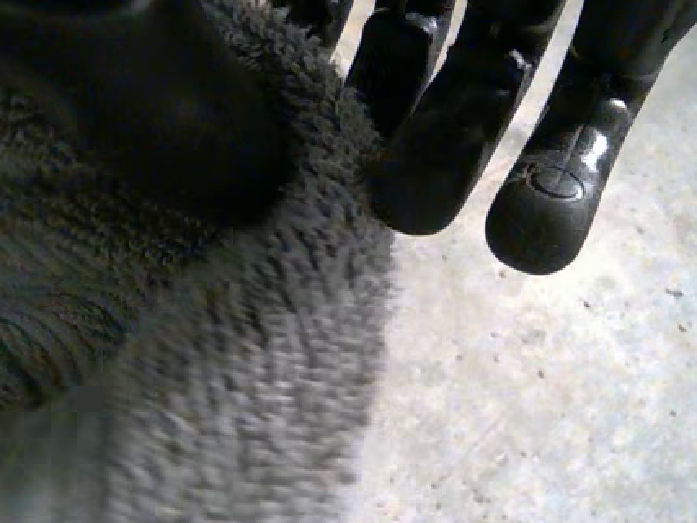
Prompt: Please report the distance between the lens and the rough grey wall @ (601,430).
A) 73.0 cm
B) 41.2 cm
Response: A

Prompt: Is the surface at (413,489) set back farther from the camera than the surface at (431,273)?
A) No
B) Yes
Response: A

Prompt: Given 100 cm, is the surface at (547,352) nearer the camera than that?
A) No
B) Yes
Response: B

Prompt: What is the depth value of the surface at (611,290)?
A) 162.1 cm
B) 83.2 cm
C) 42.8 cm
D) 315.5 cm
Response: B

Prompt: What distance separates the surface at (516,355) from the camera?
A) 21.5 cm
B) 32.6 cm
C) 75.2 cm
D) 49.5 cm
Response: C

